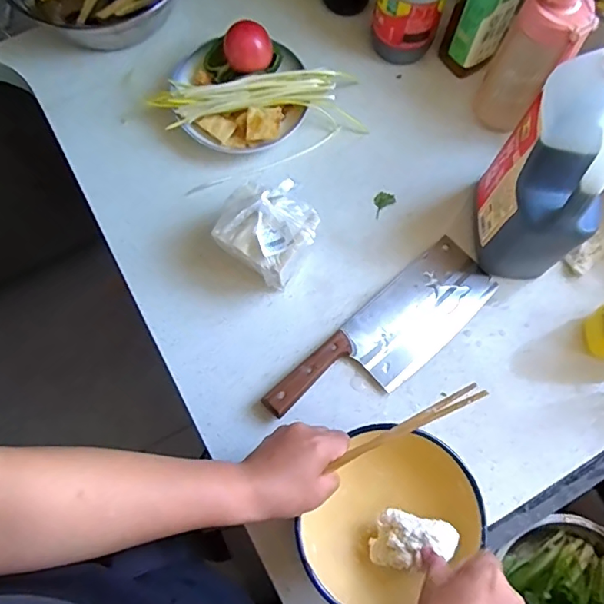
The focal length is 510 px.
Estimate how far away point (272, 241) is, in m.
0.52
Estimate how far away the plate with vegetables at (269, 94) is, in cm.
63.1
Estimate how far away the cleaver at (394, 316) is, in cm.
57.1
